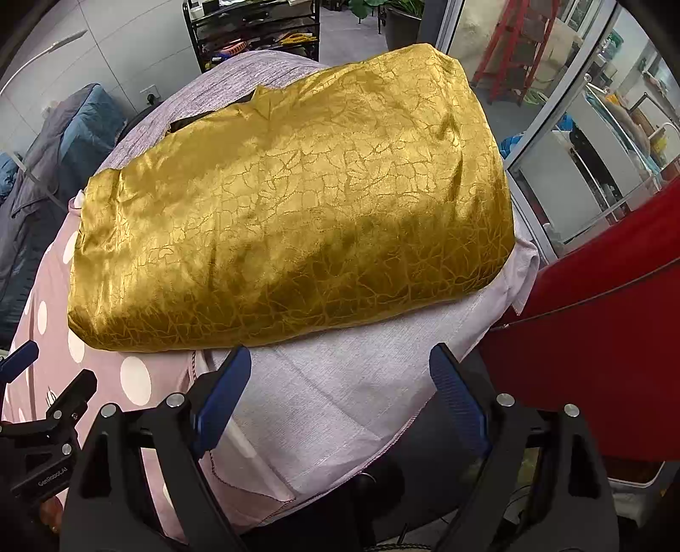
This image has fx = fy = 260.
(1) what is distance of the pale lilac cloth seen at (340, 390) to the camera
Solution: 9.7in
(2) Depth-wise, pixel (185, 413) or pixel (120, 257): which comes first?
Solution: pixel (185, 413)
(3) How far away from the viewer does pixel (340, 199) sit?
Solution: 7.0in
